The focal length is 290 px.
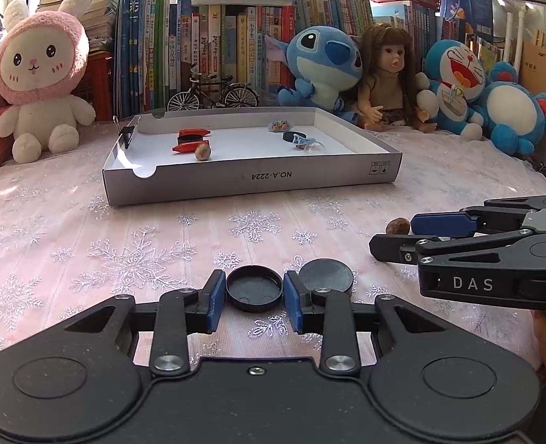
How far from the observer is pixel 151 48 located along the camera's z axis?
445mm

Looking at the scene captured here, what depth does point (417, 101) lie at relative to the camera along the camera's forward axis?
0.536m

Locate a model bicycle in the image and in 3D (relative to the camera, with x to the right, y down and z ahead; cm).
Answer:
[213, 95], at (-11.5, -24.8, 53.0)

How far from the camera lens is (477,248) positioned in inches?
4.68

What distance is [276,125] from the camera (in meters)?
0.435

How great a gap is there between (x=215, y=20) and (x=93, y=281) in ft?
1.746

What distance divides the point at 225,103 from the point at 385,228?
0.408 m

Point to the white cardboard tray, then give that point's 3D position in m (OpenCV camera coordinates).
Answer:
[251,180], at (-0.019, -0.037, 0.256)

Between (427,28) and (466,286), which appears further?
(427,28)

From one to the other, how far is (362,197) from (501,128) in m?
0.555

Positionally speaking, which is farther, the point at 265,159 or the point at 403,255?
the point at 265,159

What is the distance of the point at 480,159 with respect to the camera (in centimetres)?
42.8

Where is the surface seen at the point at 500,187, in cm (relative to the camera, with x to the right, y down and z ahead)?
(34.4, -4.6, 33.9)

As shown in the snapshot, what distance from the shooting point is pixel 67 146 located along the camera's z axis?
0.340m

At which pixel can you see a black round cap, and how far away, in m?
(254, 288), 0.165 m

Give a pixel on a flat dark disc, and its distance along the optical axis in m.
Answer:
(326, 275), 0.171 m

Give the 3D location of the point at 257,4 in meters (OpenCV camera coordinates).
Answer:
(-0.025, -0.432, 0.467)

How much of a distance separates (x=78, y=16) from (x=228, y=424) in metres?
0.540

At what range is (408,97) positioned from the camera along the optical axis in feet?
1.750

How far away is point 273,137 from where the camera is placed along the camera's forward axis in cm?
41.5

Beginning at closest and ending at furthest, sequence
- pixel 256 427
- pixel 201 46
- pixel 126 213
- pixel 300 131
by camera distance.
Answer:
pixel 256 427, pixel 126 213, pixel 300 131, pixel 201 46
